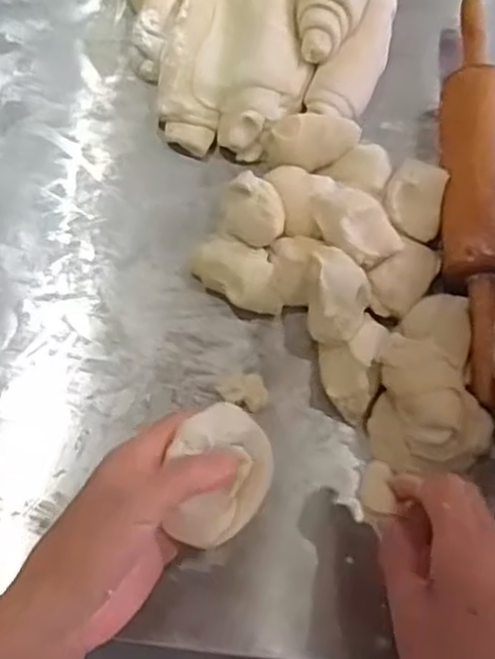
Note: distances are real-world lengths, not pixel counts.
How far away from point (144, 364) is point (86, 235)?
10.6 centimetres

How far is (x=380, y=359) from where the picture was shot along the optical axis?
0.462 m

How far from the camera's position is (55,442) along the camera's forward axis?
463mm

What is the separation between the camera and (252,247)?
19.08 inches

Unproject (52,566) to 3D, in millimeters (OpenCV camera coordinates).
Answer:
(-92, 111, 331)

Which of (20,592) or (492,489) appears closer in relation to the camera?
(20,592)

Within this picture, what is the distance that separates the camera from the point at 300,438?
47.7 cm

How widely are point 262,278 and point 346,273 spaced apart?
0.057m

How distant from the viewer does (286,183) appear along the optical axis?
513 mm

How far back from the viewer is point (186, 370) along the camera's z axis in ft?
1.601

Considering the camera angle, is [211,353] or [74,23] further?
[74,23]

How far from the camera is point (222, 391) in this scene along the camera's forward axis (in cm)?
48.0

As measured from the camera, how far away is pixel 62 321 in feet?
1.595

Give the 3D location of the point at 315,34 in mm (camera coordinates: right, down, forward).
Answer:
(52, -226, 535)

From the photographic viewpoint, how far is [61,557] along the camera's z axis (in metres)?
0.333

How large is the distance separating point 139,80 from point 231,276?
200 mm

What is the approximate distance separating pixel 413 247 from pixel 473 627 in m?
0.251

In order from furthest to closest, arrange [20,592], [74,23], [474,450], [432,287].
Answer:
1. [74,23]
2. [432,287]
3. [474,450]
4. [20,592]

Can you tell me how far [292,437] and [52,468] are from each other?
0.159m

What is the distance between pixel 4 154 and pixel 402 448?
35.9 cm

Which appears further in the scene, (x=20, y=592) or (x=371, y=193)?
(x=371, y=193)

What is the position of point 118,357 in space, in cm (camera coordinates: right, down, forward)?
(-8.9, 1.9, 48.5)

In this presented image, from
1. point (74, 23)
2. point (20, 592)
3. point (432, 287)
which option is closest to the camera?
point (20, 592)
